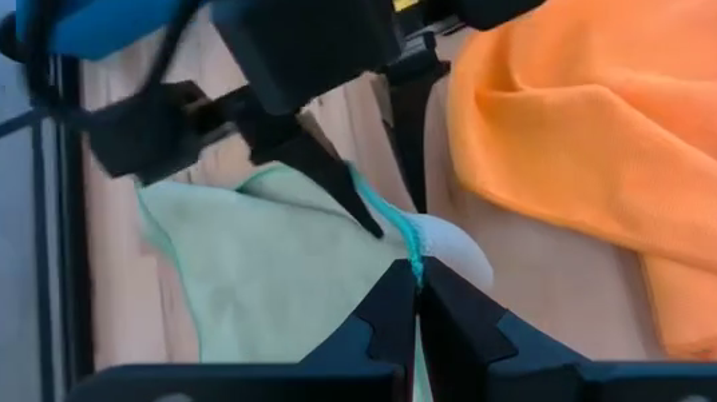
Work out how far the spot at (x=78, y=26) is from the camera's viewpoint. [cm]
~44.6 cm
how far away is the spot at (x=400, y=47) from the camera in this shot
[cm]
~12.7 cm
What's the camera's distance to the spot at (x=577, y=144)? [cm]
~28.4 cm
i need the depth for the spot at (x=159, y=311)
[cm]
~42.4 cm
